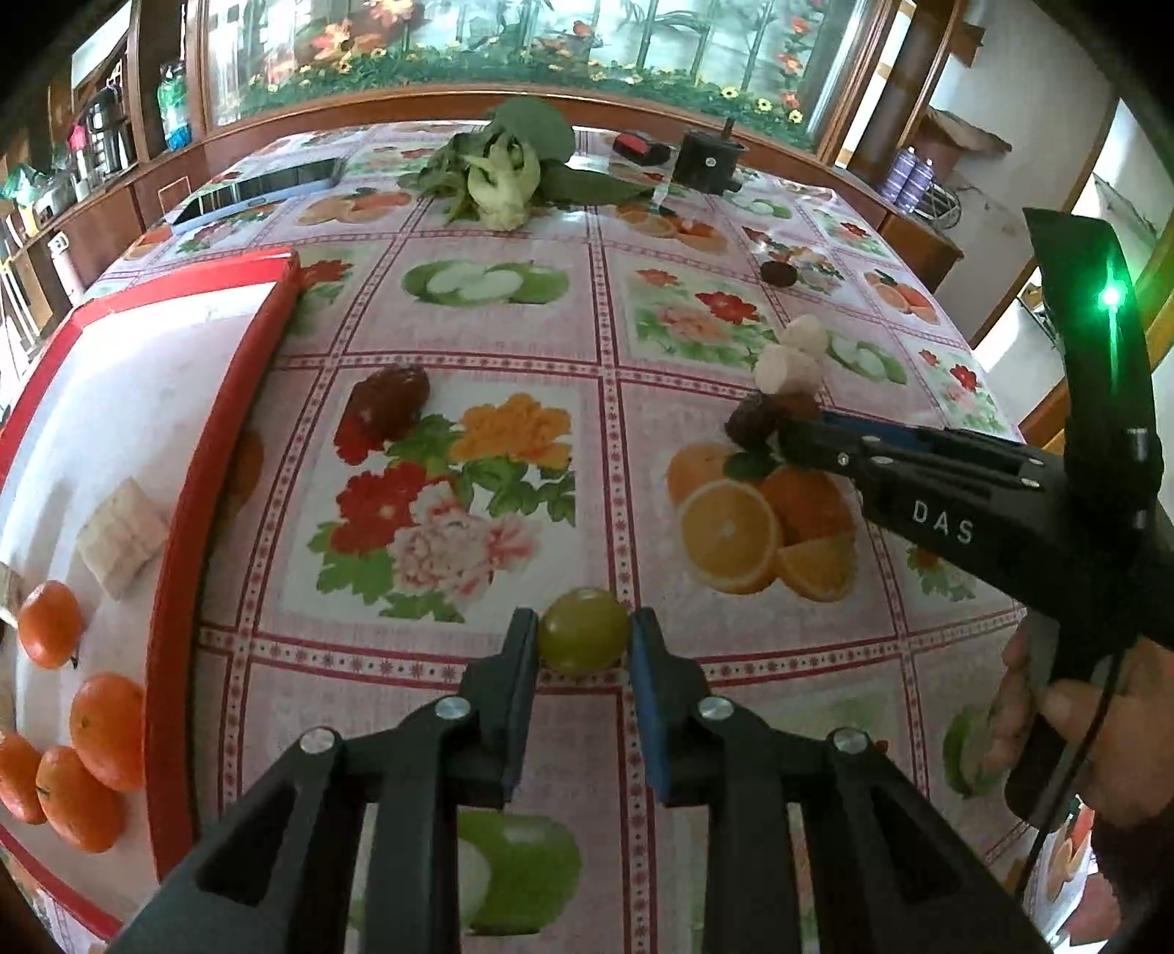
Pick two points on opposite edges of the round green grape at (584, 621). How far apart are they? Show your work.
Physical size ≈ 2.4 cm
Endpoints: (584, 587), (584, 675)
Apparent size = 675 - 587 = 88 px
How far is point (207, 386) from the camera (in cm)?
14.7
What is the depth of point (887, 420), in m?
0.218
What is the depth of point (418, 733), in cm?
7.0
